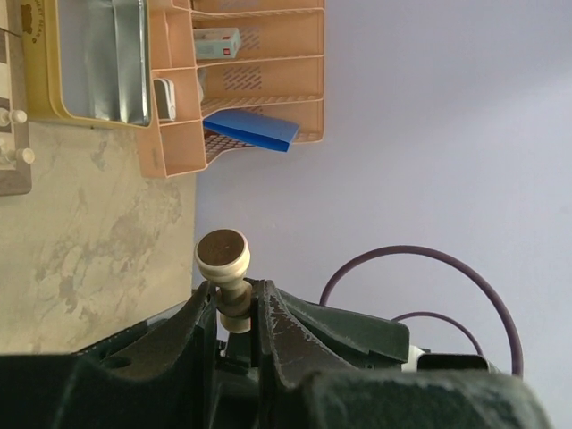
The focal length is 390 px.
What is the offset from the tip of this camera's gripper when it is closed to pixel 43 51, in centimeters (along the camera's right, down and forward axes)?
(-21.0, -17.9, 19.6)

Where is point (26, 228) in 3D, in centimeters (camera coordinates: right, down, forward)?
(-26.9, 1.4, 37.8)

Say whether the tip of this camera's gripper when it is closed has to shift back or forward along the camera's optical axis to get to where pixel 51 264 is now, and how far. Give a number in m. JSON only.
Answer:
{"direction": "forward", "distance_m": 0.269}

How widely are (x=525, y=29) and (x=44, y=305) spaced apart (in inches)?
37.92

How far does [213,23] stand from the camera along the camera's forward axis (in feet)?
2.548

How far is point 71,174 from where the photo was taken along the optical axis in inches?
17.53

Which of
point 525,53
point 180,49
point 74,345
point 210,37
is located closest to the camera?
point 74,345

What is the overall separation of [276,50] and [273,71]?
0.041 m

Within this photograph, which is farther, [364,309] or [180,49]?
[364,309]

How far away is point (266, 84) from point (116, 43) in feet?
1.217

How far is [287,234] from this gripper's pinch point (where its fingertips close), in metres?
0.720

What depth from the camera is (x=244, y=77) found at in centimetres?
82.9

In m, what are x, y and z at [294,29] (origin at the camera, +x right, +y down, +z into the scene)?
(0.016, -0.373, 0.781)

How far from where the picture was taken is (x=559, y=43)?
786 mm

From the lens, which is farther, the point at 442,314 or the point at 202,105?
the point at 442,314

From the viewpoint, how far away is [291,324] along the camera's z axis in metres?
0.094

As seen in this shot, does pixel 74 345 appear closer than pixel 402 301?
Yes

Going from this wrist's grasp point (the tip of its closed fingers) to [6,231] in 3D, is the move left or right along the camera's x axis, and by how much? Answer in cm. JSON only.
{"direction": "left", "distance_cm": 25.6}

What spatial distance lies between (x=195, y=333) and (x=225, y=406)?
12.9 centimetres

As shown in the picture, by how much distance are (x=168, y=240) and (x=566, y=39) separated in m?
0.864

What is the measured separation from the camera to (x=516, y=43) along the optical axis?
79.8 centimetres

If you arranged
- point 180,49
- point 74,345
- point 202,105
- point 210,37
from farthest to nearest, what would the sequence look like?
point 202,105 → point 210,37 → point 180,49 → point 74,345

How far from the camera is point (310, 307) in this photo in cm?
18.8

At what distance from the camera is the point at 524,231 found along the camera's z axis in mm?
795

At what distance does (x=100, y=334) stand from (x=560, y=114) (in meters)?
0.914

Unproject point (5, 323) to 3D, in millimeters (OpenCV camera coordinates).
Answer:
(-276, 108, 356)

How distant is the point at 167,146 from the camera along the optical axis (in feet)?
2.045
